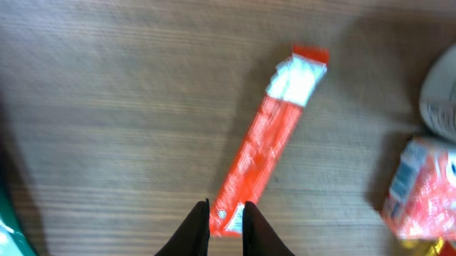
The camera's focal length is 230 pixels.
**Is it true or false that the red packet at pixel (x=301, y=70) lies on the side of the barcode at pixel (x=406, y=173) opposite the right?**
true

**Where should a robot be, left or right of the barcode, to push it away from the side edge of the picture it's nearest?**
right

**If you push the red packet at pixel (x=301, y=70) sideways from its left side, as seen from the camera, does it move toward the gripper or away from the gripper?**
away from the gripper

